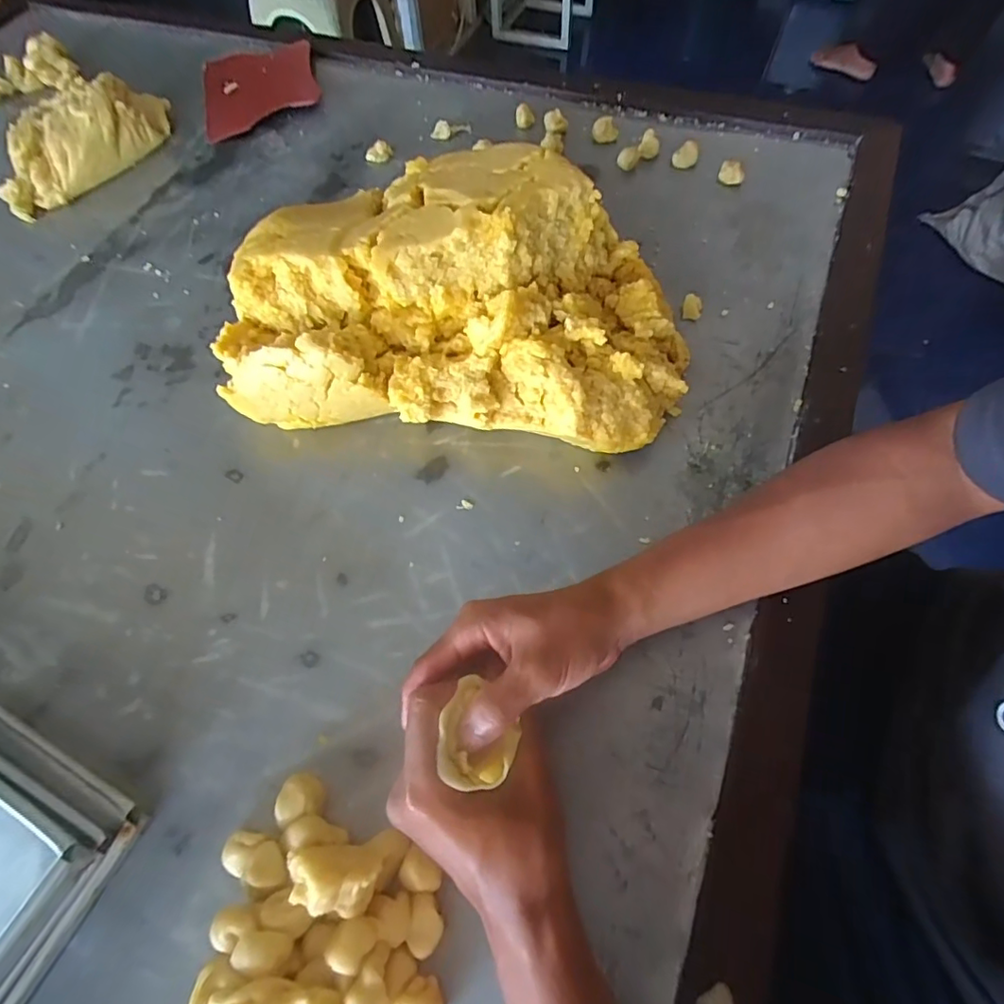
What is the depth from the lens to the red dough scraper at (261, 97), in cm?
67.5
